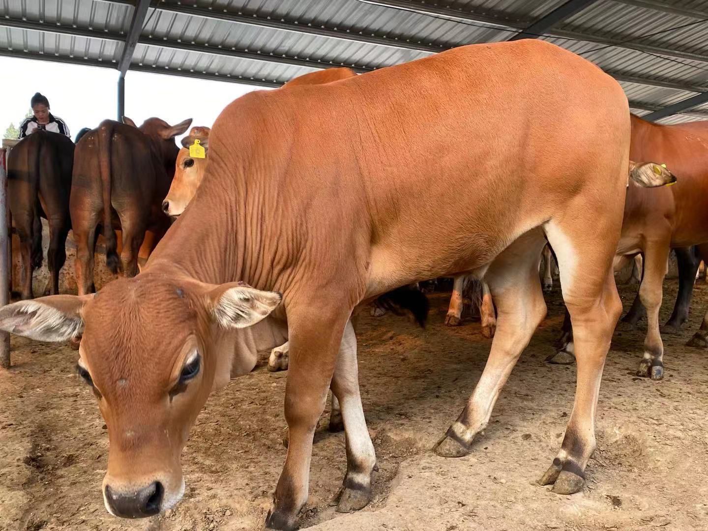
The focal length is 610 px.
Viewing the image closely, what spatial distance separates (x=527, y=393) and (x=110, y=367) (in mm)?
3127

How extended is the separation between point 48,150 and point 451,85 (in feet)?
16.2

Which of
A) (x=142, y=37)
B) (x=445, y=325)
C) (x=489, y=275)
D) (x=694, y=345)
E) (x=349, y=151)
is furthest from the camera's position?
(x=142, y=37)

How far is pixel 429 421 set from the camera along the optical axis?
396 cm

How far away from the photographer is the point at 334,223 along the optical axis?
2.84m

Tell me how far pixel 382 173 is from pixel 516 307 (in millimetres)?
1404

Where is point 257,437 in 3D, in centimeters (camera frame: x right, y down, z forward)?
(-61, 108, 384)

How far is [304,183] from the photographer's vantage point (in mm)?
2865

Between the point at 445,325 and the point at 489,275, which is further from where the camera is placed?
the point at 445,325

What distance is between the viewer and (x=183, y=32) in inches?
363

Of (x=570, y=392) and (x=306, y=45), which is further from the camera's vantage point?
(x=306, y=45)

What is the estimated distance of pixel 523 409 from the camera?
4.05 metres

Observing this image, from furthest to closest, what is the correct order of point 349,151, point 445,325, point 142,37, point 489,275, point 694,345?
point 142,37 > point 445,325 > point 694,345 > point 489,275 > point 349,151

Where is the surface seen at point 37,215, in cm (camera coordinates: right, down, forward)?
(-340, -54, 656)

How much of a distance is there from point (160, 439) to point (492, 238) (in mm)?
1922

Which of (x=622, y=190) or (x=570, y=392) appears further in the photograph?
(x=570, y=392)

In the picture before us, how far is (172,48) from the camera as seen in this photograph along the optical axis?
9.69 metres

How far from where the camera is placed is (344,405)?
3240mm

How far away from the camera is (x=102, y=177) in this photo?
5.87m

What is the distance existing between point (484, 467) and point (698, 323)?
489cm

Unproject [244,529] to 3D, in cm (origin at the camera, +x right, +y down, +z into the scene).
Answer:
(-51, 123, 285)

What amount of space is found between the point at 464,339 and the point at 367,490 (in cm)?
329

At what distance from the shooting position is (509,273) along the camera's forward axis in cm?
387
